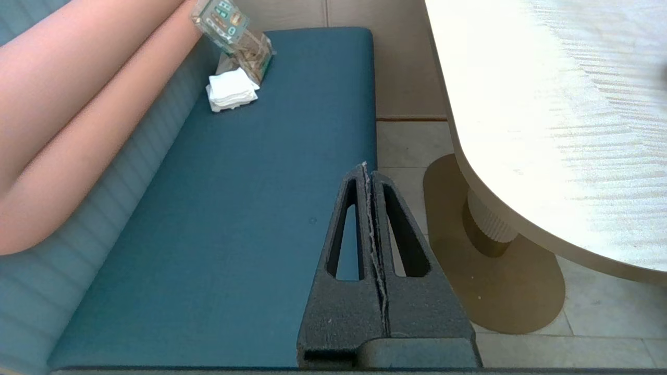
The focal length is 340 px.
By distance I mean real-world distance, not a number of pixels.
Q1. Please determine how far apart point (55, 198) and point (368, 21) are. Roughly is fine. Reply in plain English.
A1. The Euclidean distance from point (55, 198) to point (368, 21) measures 49 in.

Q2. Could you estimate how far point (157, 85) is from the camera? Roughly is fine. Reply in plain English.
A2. The scene depth at point (157, 85) is 31 in.

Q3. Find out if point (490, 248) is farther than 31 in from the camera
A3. Yes

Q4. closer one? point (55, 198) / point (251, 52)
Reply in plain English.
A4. Measured from the camera, the closer of point (55, 198) and point (251, 52) is point (55, 198).

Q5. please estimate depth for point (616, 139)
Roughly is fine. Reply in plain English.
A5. Seen from the camera, point (616, 139) lies at a depth of 15 in.

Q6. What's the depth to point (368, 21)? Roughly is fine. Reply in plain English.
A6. Measured from the camera, point (368, 21) is 55 in away.

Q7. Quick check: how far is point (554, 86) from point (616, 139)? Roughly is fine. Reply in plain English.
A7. The 3D distance between point (554, 86) and point (616, 139) comes to 4 in.

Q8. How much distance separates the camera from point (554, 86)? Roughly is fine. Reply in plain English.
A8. The picture puts point (554, 86) at a depth of 18 in.

